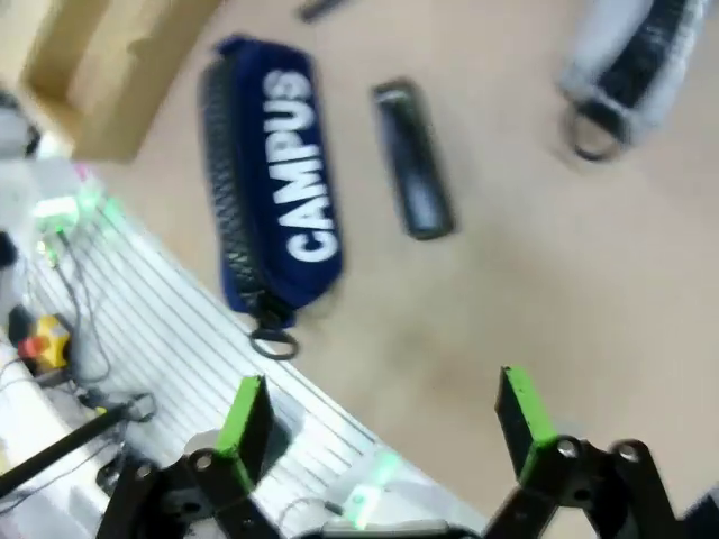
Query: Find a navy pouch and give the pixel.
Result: column 275, row 191
